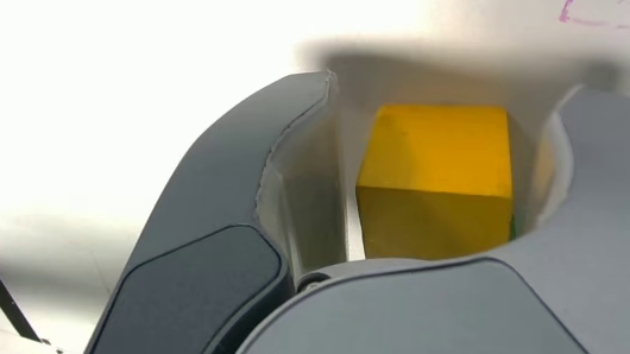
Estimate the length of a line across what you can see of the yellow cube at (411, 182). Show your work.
Actual size: about 3.9 cm
Edges: (358, 182), (511, 182)
Size in the image = 511 - 358 = 153 px
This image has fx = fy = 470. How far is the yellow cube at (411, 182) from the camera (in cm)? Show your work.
Distance from the camera = focal length * actual size / size in the image = 470 * 3.9 / 153 = 12.0 cm
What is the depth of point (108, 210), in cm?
23.5
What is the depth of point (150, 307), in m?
0.07
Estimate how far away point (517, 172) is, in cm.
15.6
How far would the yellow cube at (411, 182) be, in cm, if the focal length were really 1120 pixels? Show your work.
Distance from the camera = focal length * actual size / size in the image = 1120 * 3.9 / 153 = 28.5 cm
